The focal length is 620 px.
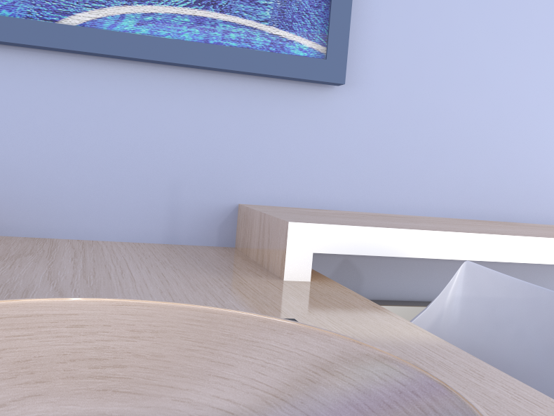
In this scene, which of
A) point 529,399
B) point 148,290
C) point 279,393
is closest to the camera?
point 279,393

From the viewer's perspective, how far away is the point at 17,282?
1050 millimetres

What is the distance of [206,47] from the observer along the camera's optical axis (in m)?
1.59

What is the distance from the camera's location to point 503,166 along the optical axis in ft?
6.41

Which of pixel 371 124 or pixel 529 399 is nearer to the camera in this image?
pixel 529 399

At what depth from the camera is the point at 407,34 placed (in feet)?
5.98

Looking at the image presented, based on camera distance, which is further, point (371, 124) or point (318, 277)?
point (371, 124)

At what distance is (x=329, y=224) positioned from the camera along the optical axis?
4.30ft

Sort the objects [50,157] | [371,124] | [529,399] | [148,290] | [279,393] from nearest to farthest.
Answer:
1. [279,393]
2. [529,399]
3. [148,290]
4. [50,157]
5. [371,124]

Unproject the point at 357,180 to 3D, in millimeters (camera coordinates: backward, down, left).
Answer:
(-1818, -80, -234)

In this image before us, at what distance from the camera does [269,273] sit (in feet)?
4.45

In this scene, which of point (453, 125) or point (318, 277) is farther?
point (453, 125)

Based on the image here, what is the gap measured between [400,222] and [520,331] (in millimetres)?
457

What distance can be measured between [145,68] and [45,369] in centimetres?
120

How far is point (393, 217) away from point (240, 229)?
1.36 feet

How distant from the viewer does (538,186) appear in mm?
1995

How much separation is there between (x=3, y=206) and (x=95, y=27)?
507 mm

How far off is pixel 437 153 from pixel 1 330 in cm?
154

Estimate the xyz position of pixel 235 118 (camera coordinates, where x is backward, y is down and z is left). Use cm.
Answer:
(-170, -25, 11)

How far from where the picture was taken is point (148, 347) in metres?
0.59

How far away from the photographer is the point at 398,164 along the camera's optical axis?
6.08 ft

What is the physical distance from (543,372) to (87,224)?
43.8 inches

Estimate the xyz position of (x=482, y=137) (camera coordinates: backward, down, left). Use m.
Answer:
(-1.92, -0.22, -0.63)
